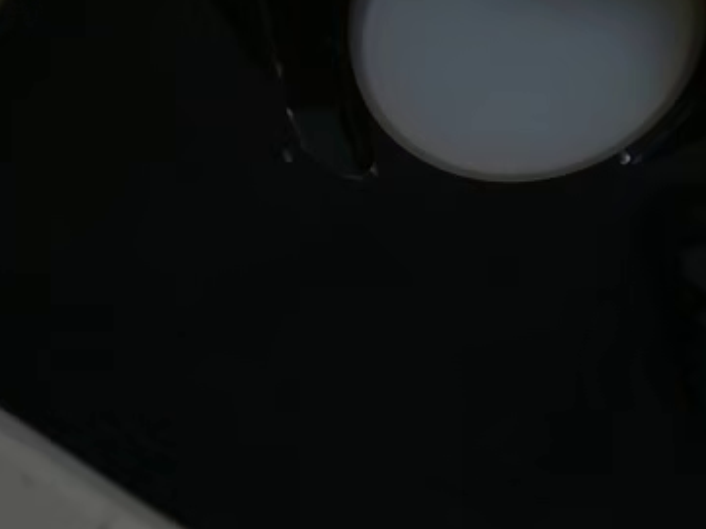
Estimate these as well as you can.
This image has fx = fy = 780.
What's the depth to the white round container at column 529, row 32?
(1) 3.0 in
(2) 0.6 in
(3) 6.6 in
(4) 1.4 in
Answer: (1) 3.0 in
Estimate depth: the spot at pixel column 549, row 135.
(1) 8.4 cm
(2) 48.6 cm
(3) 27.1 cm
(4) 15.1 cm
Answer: (1) 8.4 cm
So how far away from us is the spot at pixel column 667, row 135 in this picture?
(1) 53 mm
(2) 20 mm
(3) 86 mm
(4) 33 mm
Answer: (3) 86 mm
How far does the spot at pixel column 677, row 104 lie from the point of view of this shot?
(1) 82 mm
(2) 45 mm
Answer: (1) 82 mm
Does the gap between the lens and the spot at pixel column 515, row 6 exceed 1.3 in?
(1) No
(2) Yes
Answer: (2) Yes
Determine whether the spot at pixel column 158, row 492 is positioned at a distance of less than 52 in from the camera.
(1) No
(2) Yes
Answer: (2) Yes
